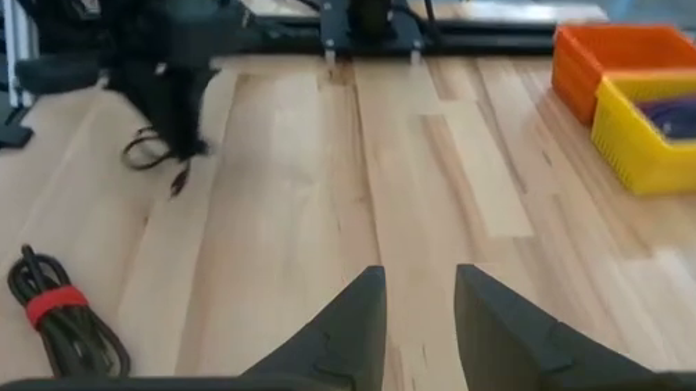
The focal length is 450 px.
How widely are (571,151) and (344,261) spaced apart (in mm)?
274

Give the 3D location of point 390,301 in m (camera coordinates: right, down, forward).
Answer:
(0.031, 0.077, 0.322)

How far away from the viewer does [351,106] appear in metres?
0.497

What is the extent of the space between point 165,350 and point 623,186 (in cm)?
41.6

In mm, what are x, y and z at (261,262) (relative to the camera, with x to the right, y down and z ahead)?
(-65, 51, 346)

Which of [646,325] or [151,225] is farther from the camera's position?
[151,225]

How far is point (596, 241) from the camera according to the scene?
0.366 metres

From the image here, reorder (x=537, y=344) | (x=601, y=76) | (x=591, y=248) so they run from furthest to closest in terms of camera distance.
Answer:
(x=601, y=76)
(x=591, y=248)
(x=537, y=344)

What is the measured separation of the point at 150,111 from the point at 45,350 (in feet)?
0.592

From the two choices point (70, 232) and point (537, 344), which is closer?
point (537, 344)

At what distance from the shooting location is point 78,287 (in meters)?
0.329

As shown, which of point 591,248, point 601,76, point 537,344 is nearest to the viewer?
point 537,344

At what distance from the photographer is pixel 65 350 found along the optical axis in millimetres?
275

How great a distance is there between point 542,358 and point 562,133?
468 millimetres

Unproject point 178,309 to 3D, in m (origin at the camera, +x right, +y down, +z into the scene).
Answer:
(-0.116, 0.079, 0.316)

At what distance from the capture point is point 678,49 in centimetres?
50.0

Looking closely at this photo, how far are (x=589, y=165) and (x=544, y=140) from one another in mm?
53

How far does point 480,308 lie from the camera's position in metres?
0.084

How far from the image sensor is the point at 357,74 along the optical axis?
54.6 cm

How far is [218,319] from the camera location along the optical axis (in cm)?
31.1

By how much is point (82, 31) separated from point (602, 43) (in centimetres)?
61.8

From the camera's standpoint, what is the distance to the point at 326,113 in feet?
1.598
